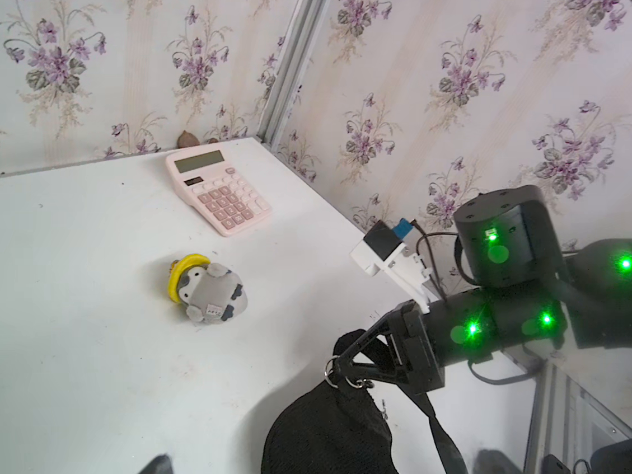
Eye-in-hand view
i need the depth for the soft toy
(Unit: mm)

Its depth is about 406 millimeters.

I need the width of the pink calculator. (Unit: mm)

150 millimeters, roughly.

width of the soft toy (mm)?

76 millimeters

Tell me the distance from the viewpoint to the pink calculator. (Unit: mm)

That's 584 millimeters.

